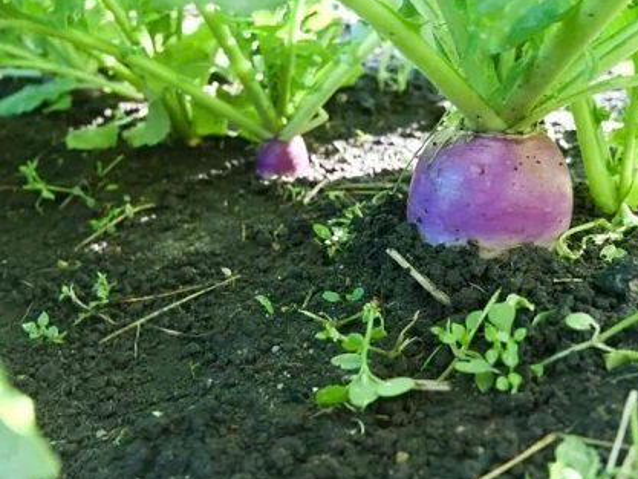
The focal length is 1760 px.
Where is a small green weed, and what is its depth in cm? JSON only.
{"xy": [494, 343], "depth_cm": 71.3}
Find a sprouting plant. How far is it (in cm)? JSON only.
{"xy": [361, 368], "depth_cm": 71.5}
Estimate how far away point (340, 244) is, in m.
0.871
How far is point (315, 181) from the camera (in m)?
1.013
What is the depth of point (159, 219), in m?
0.992
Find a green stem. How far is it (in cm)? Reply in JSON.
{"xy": [198, 95], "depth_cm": 99.9}
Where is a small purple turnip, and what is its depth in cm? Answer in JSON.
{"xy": [491, 193], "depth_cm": 78.9}
